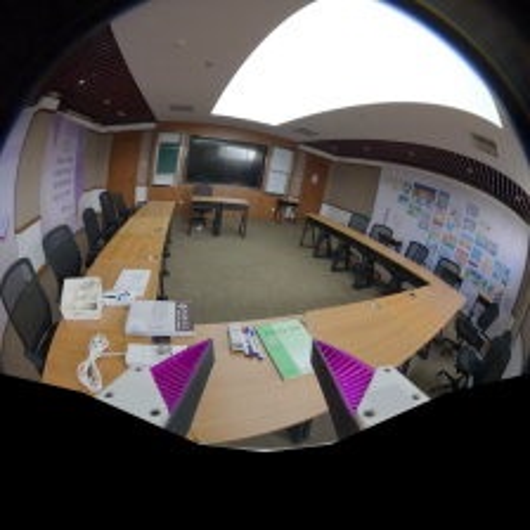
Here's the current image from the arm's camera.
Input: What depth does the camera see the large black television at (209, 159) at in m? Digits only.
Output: 4.978
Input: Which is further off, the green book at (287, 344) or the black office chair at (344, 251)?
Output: black office chair
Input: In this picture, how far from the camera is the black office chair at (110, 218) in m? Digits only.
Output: 2.020
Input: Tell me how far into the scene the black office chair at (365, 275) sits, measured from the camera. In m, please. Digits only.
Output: 3.353
